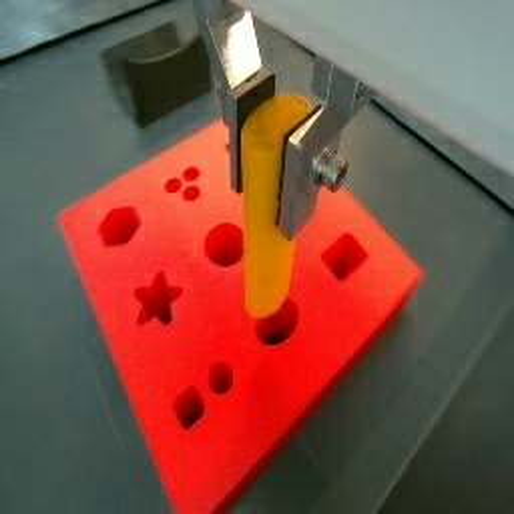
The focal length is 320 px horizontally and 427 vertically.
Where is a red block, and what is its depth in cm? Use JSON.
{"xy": [215, 392], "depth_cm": 22.8}
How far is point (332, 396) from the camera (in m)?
0.262
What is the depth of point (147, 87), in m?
0.391
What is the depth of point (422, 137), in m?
0.408
